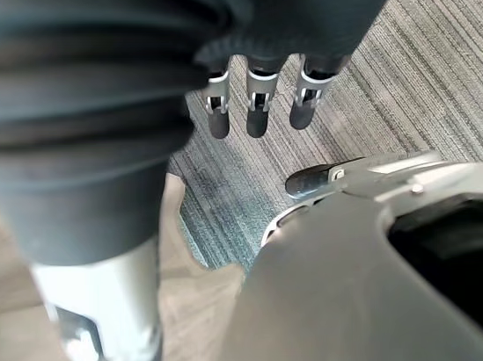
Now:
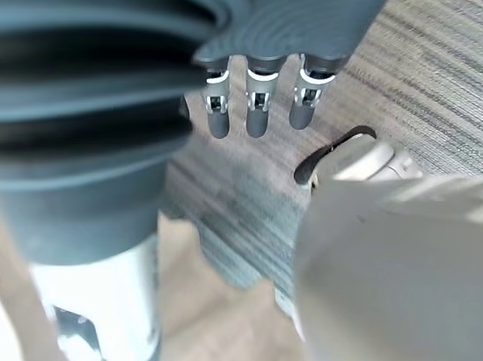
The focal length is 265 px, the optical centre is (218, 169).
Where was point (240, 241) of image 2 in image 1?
[202, 229]
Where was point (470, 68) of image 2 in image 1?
[478, 146]
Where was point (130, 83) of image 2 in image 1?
on the gripper
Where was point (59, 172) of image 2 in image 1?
on the gripper
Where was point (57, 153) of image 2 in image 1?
on the gripper
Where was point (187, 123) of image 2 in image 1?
on the gripper
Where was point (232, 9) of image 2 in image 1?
on the gripper
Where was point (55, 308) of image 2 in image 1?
on the gripper
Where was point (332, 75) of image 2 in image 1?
on the gripper
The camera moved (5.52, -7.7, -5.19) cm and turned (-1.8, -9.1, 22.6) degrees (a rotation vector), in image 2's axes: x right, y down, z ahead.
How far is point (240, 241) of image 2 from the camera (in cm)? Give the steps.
Match in image 1: (202, 229)
Lens distortion: small
Without the rotation = (202, 229) rotated by (1.8, 9.1, -22.6) degrees = (266, 214)
Parallax in y = 214 - 241 = -27 px
Pixels from centre = 214 - 169 = 45 px
Depth = (focal length * move down - pixels from centre * move ahead) / parallax = (265 * (-7.7) - 45 * (-5.19)) / (-27) = (-2040.5 - (-233.55)) / (-27) = -1806.95 / (-27) = 66.9 cm
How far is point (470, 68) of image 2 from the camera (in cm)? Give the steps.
Match in image 1: (478, 146)
Lens distortion: small
Without the rotation = (478, 146) rotated by (1.8, 9.1, -22.6) degrees = (540, 5)
Parallax in x = 540 - 470 = 70 px
Pixels from centre = 540 - 218 = 322 px
Depth = (focal length * move right - pixels from centre * move ahead) / parallax = (265 * 5.52 - 322 * (-5.19)) / 70 = (1462.8 - (-1671.18)) / 70 = 3133.98 / 70 = 44.8 cm
